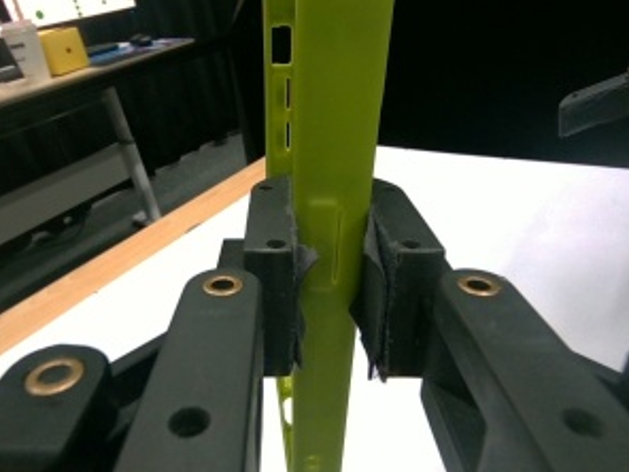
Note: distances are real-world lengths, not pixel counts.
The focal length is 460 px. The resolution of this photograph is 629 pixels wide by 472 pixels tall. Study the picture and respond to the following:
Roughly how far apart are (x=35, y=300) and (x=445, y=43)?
93.7cm

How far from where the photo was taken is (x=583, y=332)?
0.316 meters

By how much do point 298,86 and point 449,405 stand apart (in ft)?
0.204

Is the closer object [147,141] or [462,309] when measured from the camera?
[462,309]

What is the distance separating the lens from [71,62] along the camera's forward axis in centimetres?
122.7

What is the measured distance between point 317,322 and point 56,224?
2.243 m

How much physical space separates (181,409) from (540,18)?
1.007 meters

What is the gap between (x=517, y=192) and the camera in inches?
19.10

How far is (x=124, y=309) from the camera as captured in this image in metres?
0.406

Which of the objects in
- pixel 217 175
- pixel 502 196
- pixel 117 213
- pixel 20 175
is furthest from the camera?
pixel 217 175

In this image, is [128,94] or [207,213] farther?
[128,94]

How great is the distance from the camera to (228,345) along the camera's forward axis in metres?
0.063

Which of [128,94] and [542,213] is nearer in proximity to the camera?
[542,213]

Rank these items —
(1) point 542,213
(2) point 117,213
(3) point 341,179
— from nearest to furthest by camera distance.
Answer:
(3) point 341,179, (1) point 542,213, (2) point 117,213

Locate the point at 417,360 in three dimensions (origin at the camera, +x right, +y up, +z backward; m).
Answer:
(0.020, -0.025, -0.092)

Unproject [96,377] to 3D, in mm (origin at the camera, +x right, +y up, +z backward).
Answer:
(-29, -19, -60)

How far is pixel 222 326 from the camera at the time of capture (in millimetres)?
67

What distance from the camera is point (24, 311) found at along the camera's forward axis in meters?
0.457

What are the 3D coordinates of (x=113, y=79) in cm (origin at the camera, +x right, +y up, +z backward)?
(-52.8, 41.0, -118.0)

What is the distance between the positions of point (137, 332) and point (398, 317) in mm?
339

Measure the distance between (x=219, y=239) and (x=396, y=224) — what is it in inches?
16.41

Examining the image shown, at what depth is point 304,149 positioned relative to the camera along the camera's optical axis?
87mm

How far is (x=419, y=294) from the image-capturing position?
0.086 m
